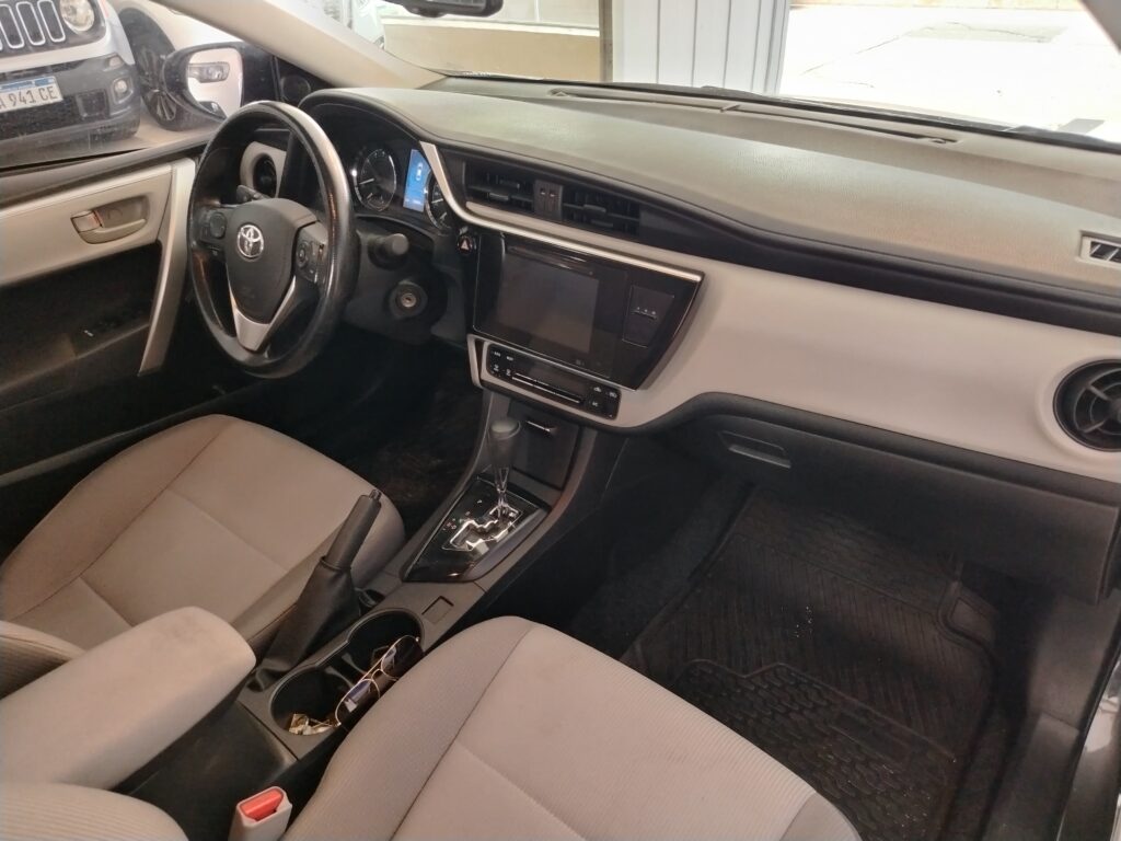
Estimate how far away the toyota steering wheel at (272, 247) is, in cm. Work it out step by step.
Opposite edges: (269, 100), (269, 378)
Real span ≈ 39.4 cm
Apparent span = 378 − 100 = 278 px
Focal length ≈ 780 px
Depth = focal length × real span ÷ apparent span = 780 × 39.4 ÷ 278 = 110.5 cm
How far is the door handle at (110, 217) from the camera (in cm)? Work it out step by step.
Opposite edges: (74, 229), (150, 205)
Real span ≈ 12.7 cm
Apparent span = √((150 − 74)² + (229 − 205)²) = 80 px
Depth = focal length × real span ÷ apparent span = 780 × 12.7 ÷ 80 = 123.8 cm
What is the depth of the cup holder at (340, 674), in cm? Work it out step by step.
Opposite edges: (280, 727), (419, 618)
Real span ≈ 21.6 cm
Apparent span = √((419 − 280)² + (727 − 618)²) = 177 px
Depth = focal length × real span ÷ apparent span = 780 × 21.6 ÷ 177 = 95.2 cm
